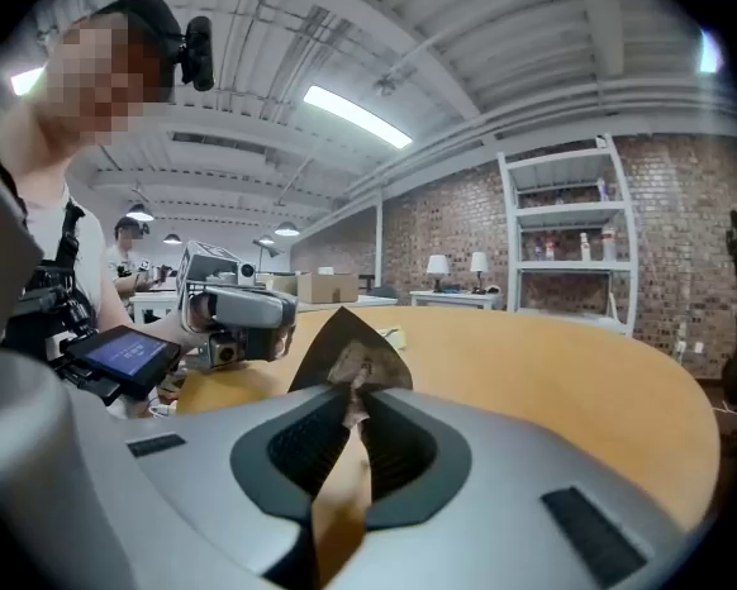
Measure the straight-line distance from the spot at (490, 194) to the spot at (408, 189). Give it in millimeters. About 1297 mm, straight-line.
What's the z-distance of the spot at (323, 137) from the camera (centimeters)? The spot at (323, 137) sits about 216.6 cm away.
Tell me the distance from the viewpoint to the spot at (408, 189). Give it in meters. It's about 2.813 m away.
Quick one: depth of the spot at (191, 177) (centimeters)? Somewhere near 254.8 cm.
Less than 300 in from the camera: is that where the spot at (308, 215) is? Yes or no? Yes.
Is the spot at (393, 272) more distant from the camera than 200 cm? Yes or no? Yes.
